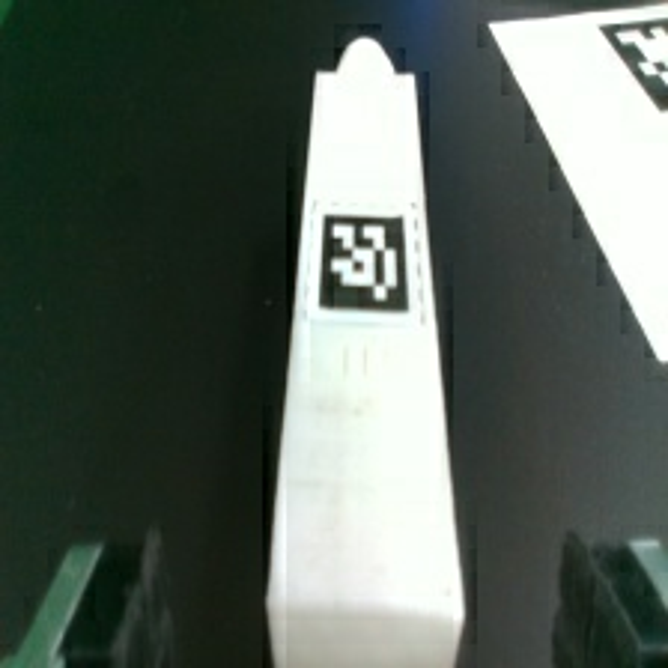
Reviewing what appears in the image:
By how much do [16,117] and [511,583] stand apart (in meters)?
0.211

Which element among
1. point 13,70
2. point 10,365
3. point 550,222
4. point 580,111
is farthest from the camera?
point 13,70

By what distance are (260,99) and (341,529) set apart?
147mm

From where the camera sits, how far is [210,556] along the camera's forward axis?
10.9 centimetres

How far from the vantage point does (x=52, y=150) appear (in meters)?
0.185

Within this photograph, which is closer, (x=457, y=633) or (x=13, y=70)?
(x=457, y=633)

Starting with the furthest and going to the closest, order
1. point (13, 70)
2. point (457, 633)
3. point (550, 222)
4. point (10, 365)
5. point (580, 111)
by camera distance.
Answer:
1. point (13, 70)
2. point (580, 111)
3. point (550, 222)
4. point (10, 365)
5. point (457, 633)

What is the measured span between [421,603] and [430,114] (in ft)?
0.472

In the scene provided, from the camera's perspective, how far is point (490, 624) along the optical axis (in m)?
0.101

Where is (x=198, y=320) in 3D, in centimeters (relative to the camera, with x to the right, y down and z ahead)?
(-4.2, -0.1, 14.3)

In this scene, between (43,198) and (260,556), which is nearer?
(260,556)

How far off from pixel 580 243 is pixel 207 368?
0.399ft

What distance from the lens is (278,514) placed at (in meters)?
0.080

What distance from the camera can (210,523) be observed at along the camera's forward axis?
0.369ft

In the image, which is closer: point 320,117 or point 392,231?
point 392,231

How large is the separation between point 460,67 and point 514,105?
2.7 cm

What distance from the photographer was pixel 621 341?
0.451ft

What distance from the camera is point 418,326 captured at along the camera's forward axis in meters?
0.099

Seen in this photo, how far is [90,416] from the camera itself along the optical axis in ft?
0.417

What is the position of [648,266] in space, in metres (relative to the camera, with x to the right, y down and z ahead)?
(0.099, -0.011, 0.151)

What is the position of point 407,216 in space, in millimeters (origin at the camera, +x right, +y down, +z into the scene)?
(17, -16, 117)

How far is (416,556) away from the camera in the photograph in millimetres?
75

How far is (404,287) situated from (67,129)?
157 millimetres
